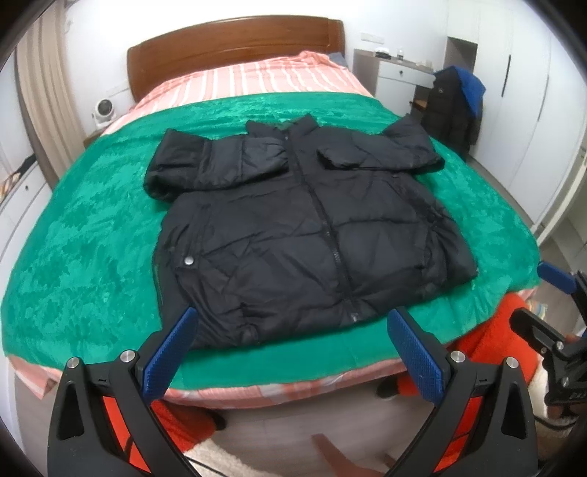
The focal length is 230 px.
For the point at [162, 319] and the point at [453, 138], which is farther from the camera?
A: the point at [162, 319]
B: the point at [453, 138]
B: the point at [453, 138]
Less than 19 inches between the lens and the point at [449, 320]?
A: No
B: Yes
B: Yes
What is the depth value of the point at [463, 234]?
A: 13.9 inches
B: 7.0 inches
A: 13.9 inches
